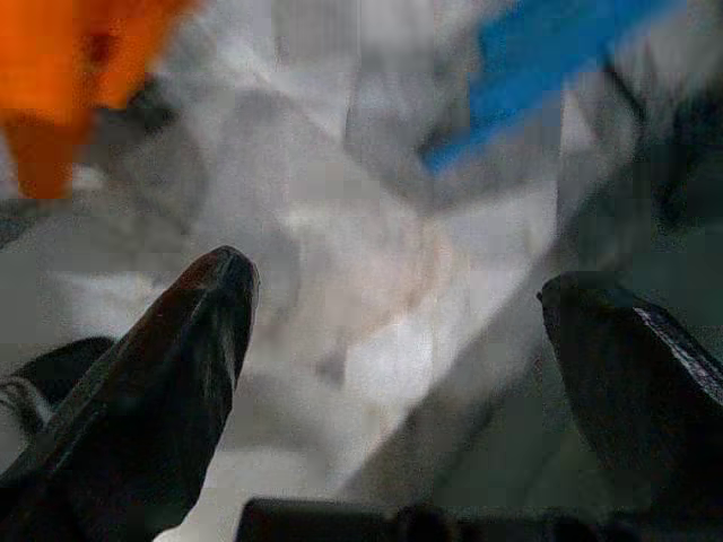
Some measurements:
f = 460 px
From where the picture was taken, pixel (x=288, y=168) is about twenty-six inches away.
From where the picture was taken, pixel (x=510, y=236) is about thirty-two inches away.
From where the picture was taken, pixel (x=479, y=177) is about thirty-two inches away.
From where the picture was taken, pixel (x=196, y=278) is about three inches away.
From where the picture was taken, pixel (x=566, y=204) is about thirty-four inches away.
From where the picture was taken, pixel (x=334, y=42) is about twenty-eight inches away.
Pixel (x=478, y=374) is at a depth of thirty inches.
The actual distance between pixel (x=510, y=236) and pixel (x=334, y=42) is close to seventeen inches.
